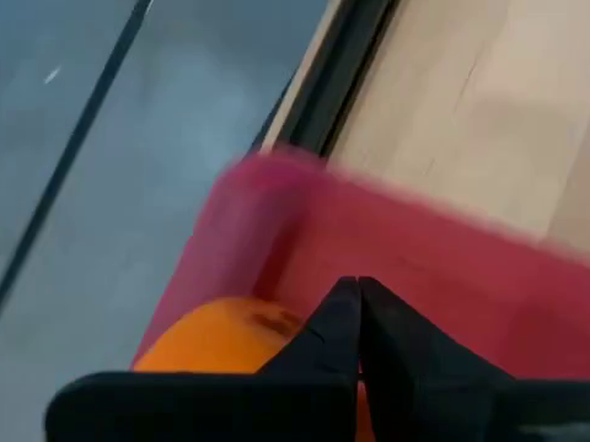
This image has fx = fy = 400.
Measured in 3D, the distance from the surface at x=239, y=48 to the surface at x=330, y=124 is 134.5 centimetres.
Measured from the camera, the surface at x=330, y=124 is 18.2 centimetres away.
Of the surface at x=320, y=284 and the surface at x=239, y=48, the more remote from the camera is the surface at x=239, y=48.
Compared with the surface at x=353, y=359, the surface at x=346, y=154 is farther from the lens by 12.3 centimetres.
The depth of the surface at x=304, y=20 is 133.0 centimetres.
